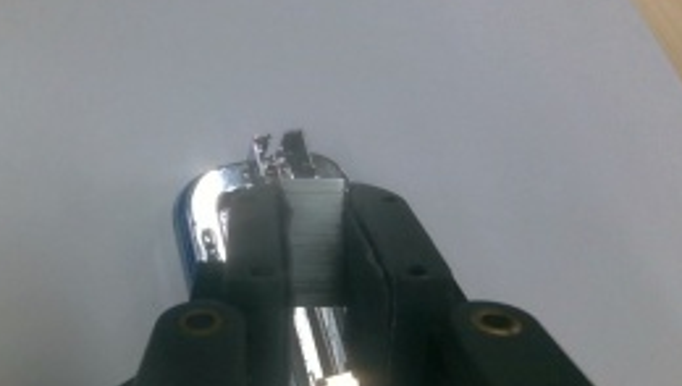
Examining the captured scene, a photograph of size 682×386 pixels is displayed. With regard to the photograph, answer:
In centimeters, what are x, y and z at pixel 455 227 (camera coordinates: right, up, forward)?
(3.8, -1.2, 20.4)

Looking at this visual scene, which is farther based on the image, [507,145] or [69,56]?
[507,145]

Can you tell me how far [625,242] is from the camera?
219mm

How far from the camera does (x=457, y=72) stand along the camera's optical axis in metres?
0.232

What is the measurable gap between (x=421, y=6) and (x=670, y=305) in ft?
0.470

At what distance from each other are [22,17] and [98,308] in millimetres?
112

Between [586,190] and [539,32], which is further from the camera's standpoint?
[539,32]

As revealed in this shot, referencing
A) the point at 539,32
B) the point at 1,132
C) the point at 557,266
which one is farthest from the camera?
the point at 539,32

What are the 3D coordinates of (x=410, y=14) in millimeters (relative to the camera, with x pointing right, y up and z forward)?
(27, 73, 238)

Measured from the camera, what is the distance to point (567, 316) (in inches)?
7.92

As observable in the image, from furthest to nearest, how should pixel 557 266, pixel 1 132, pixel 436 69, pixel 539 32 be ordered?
pixel 539 32, pixel 436 69, pixel 557 266, pixel 1 132

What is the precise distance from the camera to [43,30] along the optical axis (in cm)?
19.4

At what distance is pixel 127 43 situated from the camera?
0.200m

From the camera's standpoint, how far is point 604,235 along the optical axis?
21.8 centimetres

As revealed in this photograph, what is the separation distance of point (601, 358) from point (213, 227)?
0.133m

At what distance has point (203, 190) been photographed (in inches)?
6.68

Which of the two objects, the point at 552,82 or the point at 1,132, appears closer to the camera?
the point at 1,132

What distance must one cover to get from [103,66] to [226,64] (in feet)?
0.145

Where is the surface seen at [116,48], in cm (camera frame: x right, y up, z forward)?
(-8.1, 5.3, 19.8)

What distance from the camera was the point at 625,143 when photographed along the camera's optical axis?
23.7 cm

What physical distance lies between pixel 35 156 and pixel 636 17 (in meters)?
0.253

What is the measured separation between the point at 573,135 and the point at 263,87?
0.120m

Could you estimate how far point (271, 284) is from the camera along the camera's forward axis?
0.241ft
